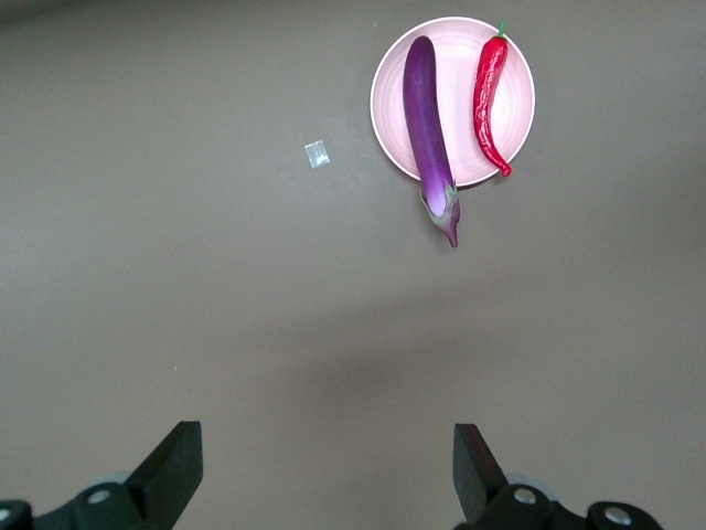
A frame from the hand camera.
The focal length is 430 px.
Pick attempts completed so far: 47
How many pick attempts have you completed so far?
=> 47 pick attempts
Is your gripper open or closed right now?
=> It's open.
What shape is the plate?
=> The plate is round.
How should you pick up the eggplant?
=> Grip it gently around the middle of its body and lift slowly so that it doesn't roll or knock the plate.
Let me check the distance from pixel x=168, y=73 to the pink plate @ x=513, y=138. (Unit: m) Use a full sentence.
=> distance from pixel x=168, y=73 to the pink plate @ x=513, y=138 is roughly 0.442 m
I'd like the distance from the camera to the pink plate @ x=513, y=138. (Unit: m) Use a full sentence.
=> The pink plate @ x=513, y=138 is at a depth of 0.523 m.
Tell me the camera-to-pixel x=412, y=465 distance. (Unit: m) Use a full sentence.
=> From the viewpoint of this photo, pixel x=412, y=465 is 0.592 m away.
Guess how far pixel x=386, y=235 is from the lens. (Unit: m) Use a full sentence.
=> Seen from the camera, pixel x=386, y=235 lies at a depth of 0.557 m.
